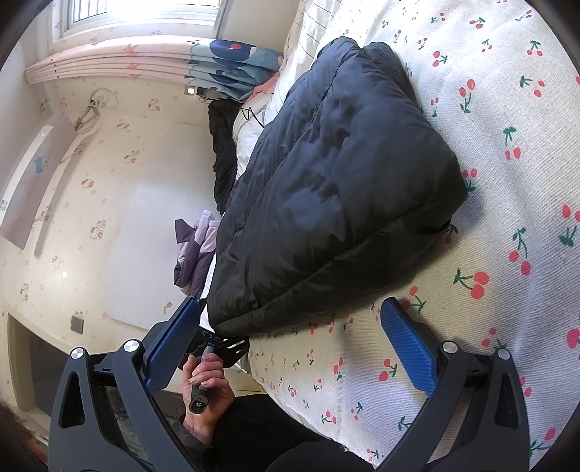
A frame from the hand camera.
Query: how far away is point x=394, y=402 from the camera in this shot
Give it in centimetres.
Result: approximately 9.5 cm
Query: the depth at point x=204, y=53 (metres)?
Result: approximately 0.755 m
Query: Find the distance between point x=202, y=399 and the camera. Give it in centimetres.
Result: approximately 27.2 cm
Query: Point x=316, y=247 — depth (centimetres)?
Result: approximately 12.4 cm
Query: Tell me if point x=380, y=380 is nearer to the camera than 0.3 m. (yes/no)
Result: yes
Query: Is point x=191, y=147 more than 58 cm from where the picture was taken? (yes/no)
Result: yes
